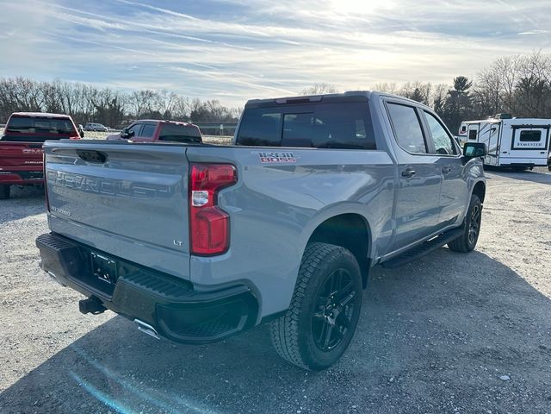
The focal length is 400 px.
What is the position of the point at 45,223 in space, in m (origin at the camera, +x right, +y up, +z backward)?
(-3.94, -0.29, -6.79)

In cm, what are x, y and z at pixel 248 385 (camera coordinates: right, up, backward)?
(-18, -121, -270)

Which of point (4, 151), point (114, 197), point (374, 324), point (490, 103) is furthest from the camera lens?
point (490, 103)

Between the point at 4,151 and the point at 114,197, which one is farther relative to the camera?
the point at 4,151

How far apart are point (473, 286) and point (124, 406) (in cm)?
388

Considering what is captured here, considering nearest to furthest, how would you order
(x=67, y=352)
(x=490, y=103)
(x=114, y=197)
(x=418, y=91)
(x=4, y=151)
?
(x=114, y=197)
(x=67, y=352)
(x=4, y=151)
(x=490, y=103)
(x=418, y=91)

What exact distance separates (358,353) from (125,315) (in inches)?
72.8

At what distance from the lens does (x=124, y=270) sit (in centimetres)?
246

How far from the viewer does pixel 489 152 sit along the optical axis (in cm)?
1964

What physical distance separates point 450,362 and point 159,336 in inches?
86.5

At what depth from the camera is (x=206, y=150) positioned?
2.01 metres

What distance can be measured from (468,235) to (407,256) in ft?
7.43

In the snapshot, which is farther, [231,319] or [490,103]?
[490,103]

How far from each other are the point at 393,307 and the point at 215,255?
2588 millimetres

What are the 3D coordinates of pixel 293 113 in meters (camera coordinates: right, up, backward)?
(0.18, 0.93, -3.95)

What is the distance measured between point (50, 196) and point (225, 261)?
1853mm

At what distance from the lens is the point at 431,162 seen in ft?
13.4

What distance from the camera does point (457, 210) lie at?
507cm

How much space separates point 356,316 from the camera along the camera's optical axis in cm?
311

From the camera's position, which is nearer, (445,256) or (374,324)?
(374,324)

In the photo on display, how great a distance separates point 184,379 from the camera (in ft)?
9.07

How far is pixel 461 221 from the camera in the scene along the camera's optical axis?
5.39m

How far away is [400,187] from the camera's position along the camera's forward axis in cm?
353
